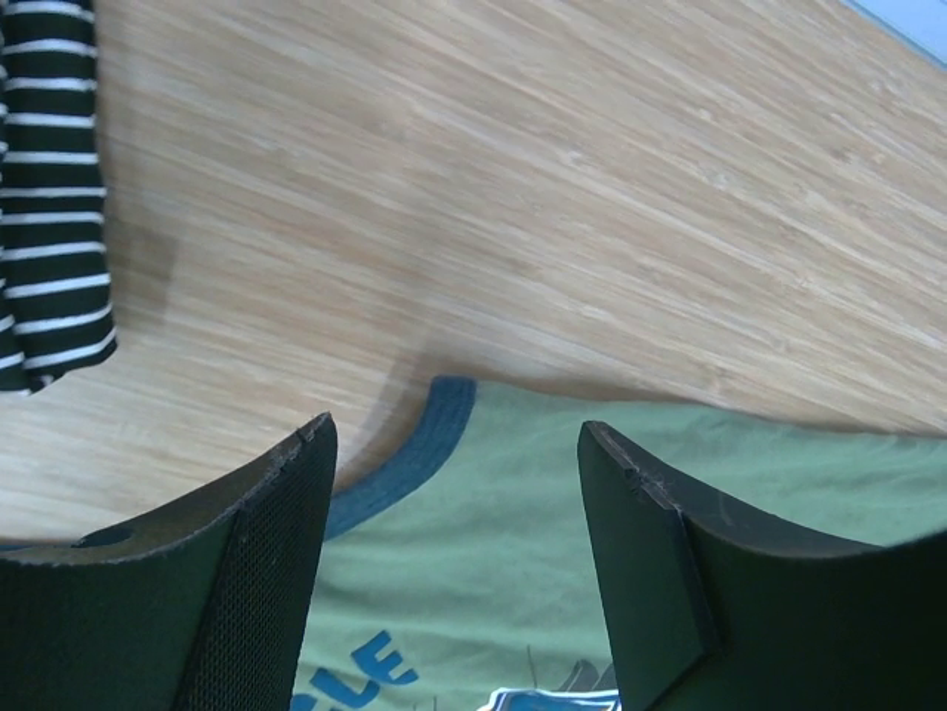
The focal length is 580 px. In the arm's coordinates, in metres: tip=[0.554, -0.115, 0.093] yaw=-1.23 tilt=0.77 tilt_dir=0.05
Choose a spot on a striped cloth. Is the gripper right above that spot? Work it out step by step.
Striped cloth: pixel (56, 329)
Going straight down, the gripper lands at: (412, 379)
Error right in the image ≈ -0.103 m
Error up in the image ≈ 0.025 m
Image right, in the arm's axes = (cos(yaw), sin(yaw)) = (cos(-1.23), sin(-1.23)) = (0.334, -0.942)
Image up, in the arm's axes = (-sin(yaw), cos(yaw)) = (0.942, 0.334)
Move = error right × image right + error up × image up = -0.103 × (0.334, -0.942) + 0.025 × (0.942, 0.334) = (-0.011, 0.105) m
Target = tip + move = (0.554, -0.115) + (-0.011, 0.105) = (0.543, -0.010) m
Length of the move = √((-0.011)² + 0.105²) = 0.106 m
Lined up (within 0.02 m)? 0.106 ≥ 0.02, so no
